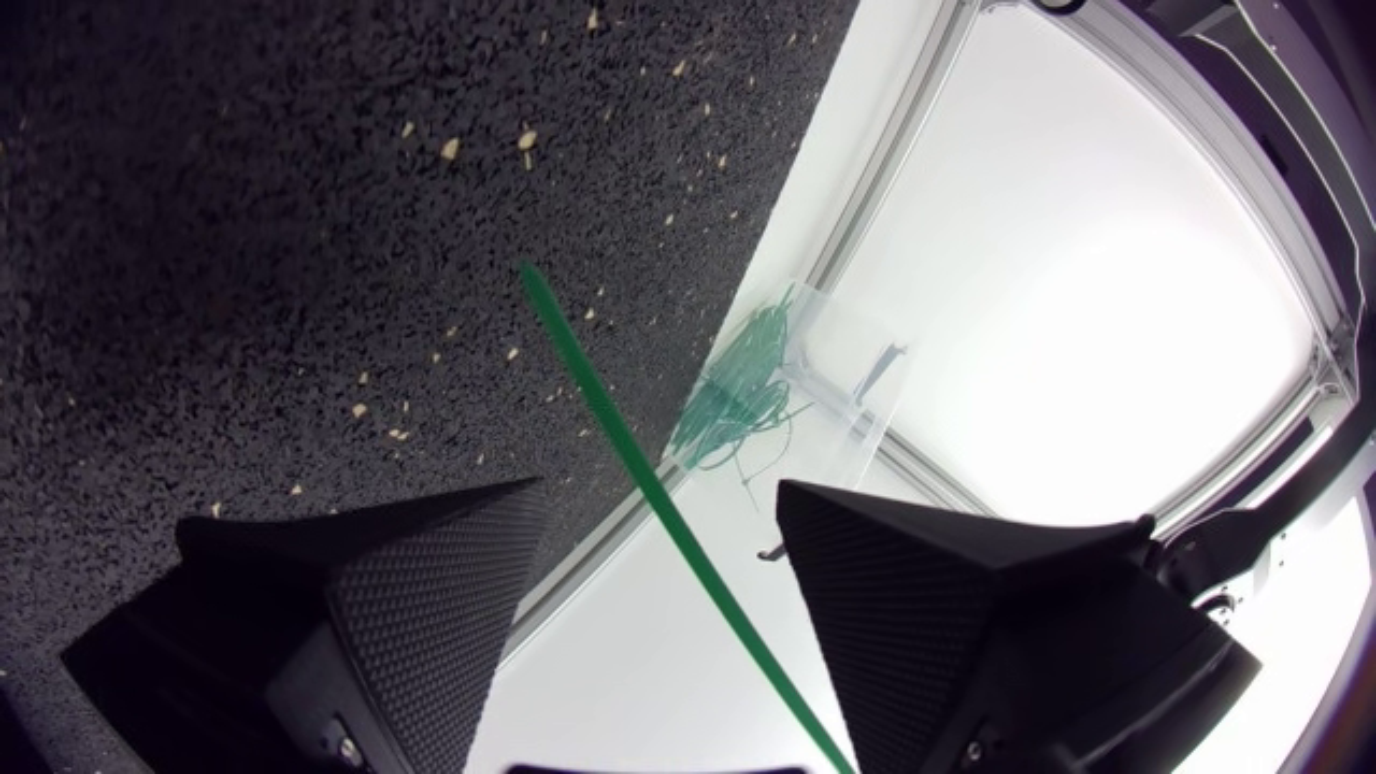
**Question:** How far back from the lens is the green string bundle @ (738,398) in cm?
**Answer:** 43.6cm

